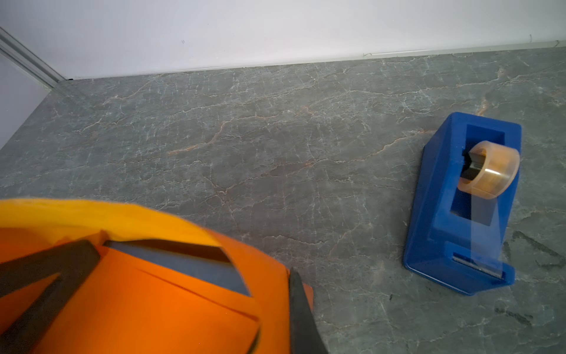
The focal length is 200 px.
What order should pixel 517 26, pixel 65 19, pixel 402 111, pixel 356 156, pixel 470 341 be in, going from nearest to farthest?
pixel 470 341 → pixel 356 156 → pixel 402 111 → pixel 517 26 → pixel 65 19

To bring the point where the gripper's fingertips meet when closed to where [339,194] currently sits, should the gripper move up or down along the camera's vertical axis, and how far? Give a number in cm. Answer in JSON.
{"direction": "up", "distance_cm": 2.2}

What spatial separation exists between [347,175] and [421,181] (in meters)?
0.082

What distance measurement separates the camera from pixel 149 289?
11.4 centimetres

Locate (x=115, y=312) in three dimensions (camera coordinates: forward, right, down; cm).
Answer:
(11.1, -9.6, 7.4)

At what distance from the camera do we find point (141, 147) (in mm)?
348

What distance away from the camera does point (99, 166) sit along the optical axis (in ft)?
1.128

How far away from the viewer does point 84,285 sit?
0.115 m

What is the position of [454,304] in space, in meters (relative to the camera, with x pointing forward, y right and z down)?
(0.189, 0.160, 0.120)

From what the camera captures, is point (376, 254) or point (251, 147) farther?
point (251, 147)

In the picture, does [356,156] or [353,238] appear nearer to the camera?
[353,238]

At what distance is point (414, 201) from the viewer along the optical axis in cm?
22.7

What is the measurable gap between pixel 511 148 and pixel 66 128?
688mm

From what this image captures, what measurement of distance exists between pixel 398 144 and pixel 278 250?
20.6 cm

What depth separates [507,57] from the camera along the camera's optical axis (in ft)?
1.019

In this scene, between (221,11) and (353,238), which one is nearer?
(353,238)

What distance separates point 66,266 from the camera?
0.346 ft

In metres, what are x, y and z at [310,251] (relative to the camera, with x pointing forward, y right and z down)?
(0.230, 0.027, 0.088)

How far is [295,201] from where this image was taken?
25.9 cm

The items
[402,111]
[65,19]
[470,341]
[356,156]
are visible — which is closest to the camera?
[470,341]

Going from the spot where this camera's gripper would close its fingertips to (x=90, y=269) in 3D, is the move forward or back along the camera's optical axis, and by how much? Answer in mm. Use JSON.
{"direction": "forward", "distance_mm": 22}

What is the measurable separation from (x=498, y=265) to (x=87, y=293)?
0.885 feet

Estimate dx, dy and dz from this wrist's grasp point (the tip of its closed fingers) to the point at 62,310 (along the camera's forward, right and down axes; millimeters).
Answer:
(15, -123, 22)

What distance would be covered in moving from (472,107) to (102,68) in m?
0.744

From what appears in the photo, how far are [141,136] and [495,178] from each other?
0.483 meters

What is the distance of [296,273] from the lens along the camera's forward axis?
9.0cm

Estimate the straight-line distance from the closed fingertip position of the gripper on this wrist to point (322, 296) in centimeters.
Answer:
14.1
